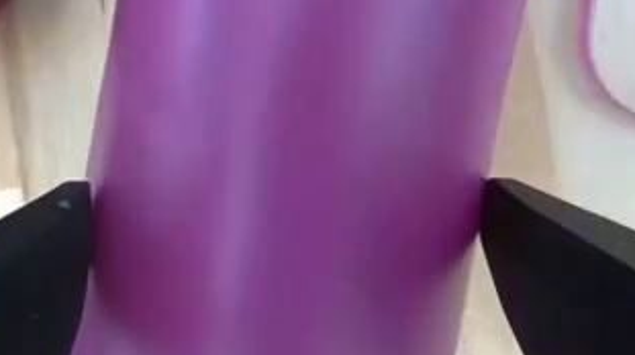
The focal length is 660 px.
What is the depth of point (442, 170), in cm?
9.5
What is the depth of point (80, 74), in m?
0.154
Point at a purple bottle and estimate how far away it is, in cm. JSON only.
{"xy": [297, 88], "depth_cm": 8.9}
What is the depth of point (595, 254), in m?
0.079
